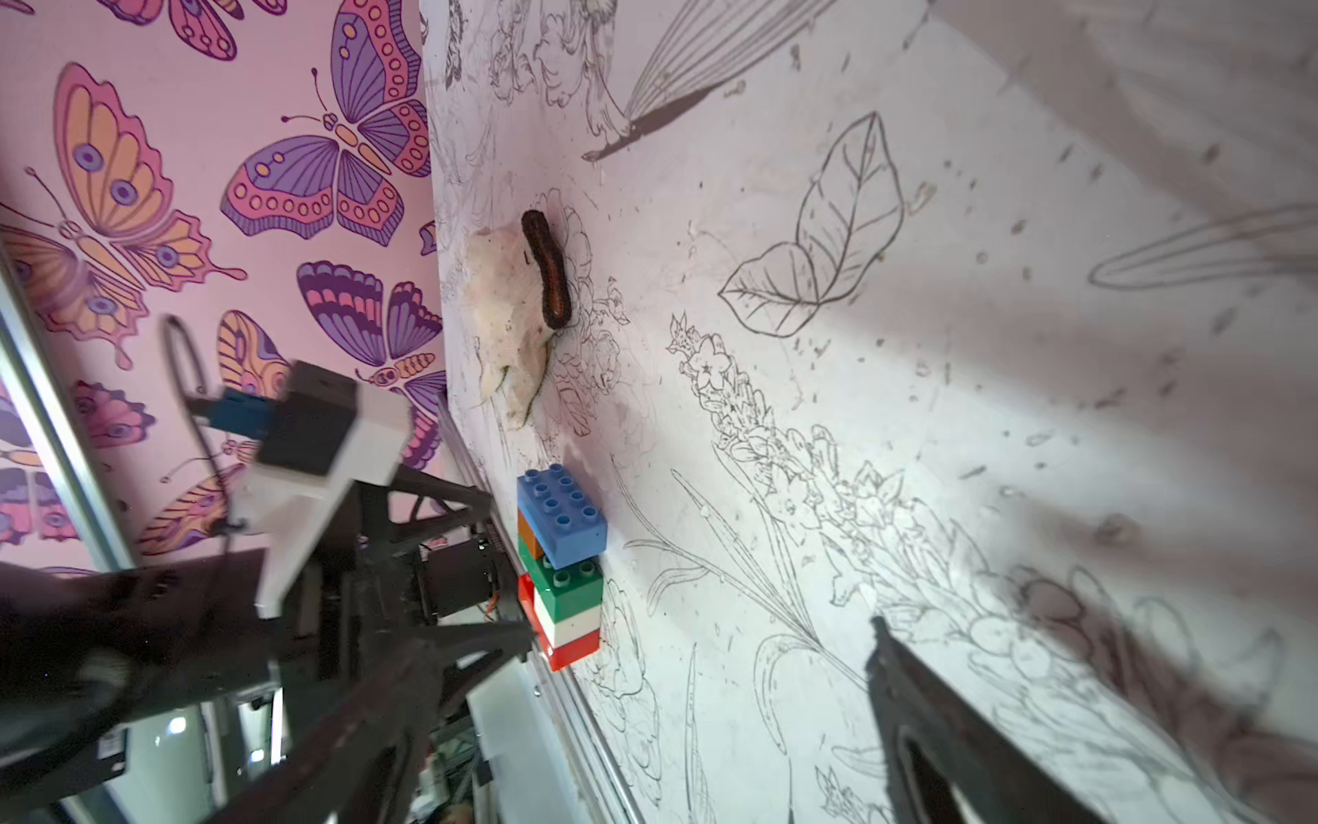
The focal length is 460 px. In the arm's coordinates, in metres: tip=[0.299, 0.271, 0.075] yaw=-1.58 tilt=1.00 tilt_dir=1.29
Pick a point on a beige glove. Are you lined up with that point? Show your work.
Beige glove: at (509, 314)
Where the gripper would land if it went straight down: (849, 562)
Gap right in the image ≈ -0.260 m
Gap up in the image ≈ 0.052 m
Image right, in the arm's axes = (cos(yaw), sin(yaw)) = (cos(-1.58), sin(-1.58)) = (-0.009, -1.000)
Image up, in the arm's axes = (-sin(yaw), cos(yaw)) = (1.000, -0.009)
Move = gap right × image right + gap up × image up = -0.260 × (-0.009, -1.000) + 0.052 × (1.000, -0.009) = (0.054, 0.260) m
Goal = tip + move = (0.299, 0.271) + (0.054, 0.260) = (0.353, 0.531) m
Length of the move = √(0.054² + 0.260²) = 0.266 m
Lined up (within 0.02 m)? 0.266 ≥ 0.02, so no
